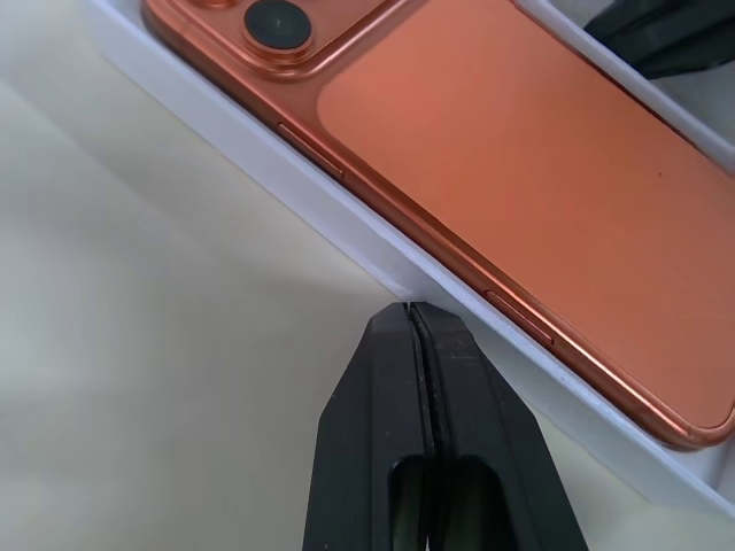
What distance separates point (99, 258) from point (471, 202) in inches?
3.05

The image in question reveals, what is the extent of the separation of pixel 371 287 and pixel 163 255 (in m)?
0.046

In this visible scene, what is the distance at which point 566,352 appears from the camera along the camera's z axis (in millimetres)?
86

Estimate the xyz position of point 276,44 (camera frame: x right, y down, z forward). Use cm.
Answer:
(-1.8, -4.6, 8.9)

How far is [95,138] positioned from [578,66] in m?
0.120

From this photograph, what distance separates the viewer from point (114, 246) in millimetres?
95

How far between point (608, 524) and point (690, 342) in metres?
0.044

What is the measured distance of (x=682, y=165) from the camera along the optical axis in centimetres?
11.5

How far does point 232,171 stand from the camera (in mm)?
104

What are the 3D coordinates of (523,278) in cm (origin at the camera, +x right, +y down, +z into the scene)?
(3.0, 0.0, 8.7)

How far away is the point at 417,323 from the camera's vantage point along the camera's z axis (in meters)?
0.081

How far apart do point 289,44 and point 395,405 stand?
73 mm

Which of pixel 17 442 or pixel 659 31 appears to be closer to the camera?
pixel 17 442

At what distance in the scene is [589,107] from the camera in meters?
0.113

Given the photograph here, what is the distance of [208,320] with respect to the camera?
0.095m

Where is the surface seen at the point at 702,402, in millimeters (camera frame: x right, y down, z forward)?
(64, 24, 86)

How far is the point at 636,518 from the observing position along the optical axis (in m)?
0.100

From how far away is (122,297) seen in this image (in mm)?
92
